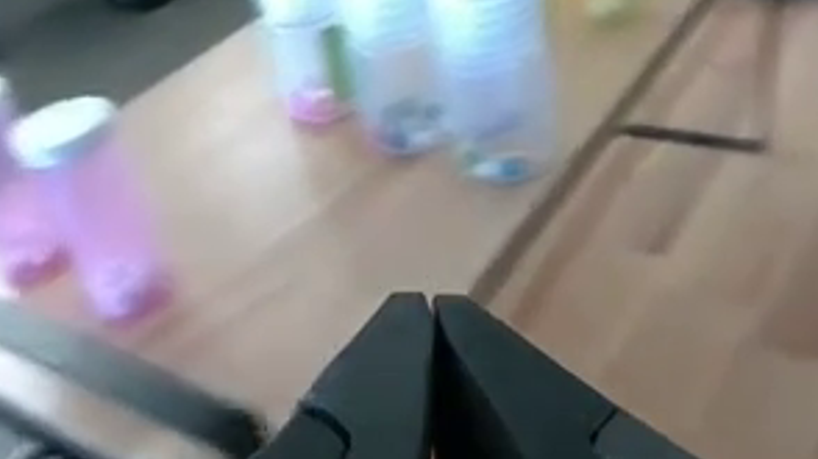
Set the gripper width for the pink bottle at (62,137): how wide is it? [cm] 2.3 centimetres
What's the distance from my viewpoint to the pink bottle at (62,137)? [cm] 23.1 centimetres
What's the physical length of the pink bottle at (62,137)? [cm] 6.4 centimetres
